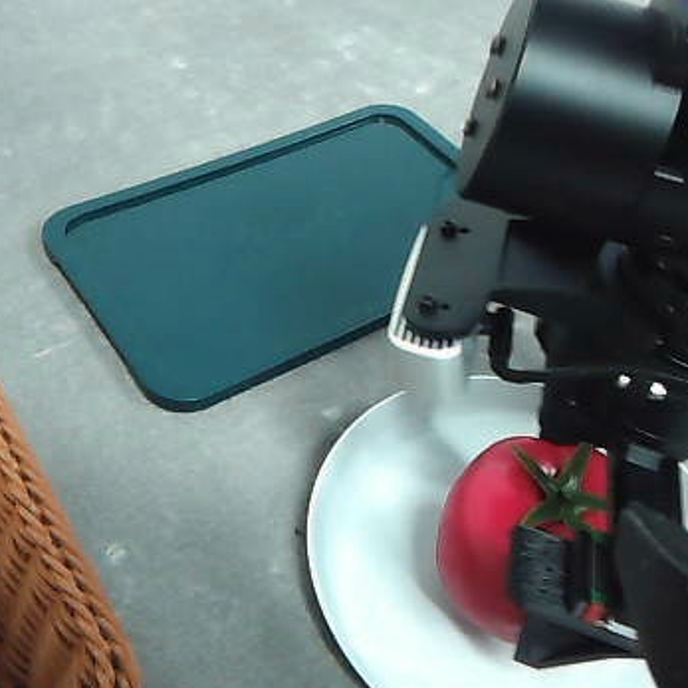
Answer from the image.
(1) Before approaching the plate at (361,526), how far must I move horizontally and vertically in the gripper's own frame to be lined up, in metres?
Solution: right 0.032, then down 0.156
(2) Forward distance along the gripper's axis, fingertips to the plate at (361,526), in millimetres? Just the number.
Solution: 237
